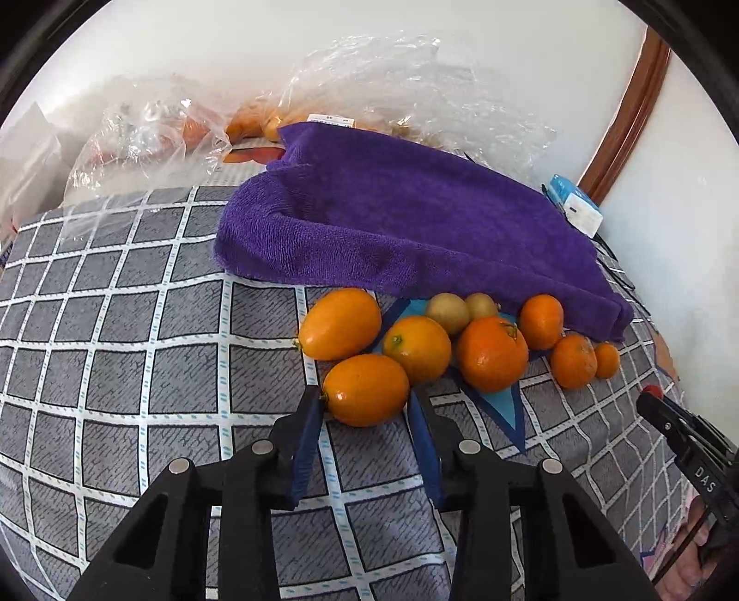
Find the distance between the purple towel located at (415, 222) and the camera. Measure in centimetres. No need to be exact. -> About 23 centimetres.
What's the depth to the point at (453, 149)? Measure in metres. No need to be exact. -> 0.31 metres.
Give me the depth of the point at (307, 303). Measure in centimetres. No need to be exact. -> Roughly 15 centimetres from the viewpoint.
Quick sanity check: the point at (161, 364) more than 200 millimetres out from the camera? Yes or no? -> no
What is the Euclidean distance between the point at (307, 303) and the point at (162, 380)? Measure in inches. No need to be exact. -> Best guess: 3 inches.
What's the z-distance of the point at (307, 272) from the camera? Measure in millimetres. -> That's 156 millimetres.
